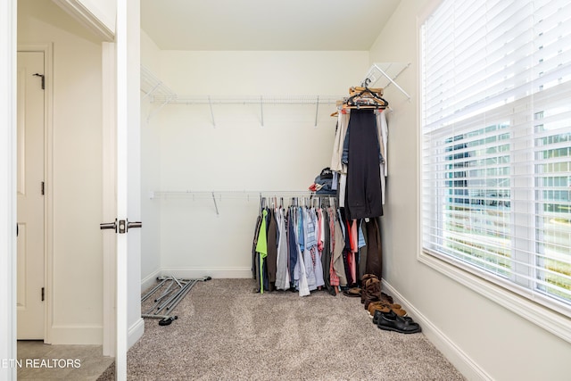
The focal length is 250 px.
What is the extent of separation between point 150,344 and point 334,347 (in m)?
1.27

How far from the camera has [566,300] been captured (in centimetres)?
98

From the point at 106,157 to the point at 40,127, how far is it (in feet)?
1.93

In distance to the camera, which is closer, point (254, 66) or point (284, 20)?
point (284, 20)

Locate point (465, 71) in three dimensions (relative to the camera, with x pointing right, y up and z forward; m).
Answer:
(1.07, 0.70, 1.47)

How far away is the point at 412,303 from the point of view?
2014 mm

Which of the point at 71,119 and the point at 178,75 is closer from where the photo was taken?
the point at 71,119

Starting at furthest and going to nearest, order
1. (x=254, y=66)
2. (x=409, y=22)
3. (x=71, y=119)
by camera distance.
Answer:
(x=254, y=66)
(x=409, y=22)
(x=71, y=119)

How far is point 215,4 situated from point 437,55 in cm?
190

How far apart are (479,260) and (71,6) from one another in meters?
2.61

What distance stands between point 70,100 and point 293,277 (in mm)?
2312

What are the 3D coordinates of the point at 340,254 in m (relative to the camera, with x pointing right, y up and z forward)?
(0.55, -0.65, 2.49)

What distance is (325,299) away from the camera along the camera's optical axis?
241 centimetres

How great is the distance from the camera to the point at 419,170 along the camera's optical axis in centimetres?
192

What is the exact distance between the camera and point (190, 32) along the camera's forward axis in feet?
8.66

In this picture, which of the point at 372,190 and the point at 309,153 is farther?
the point at 309,153

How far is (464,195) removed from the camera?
1530 millimetres

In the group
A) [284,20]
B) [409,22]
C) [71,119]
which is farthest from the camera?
[284,20]

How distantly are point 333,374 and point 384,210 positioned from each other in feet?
5.23

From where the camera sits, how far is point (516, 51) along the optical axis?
3.82 feet

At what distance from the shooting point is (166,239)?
9.95 ft

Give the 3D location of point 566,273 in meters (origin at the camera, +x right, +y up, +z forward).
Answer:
(1.12, -0.33, 0.99)

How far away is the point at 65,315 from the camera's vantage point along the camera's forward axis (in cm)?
172
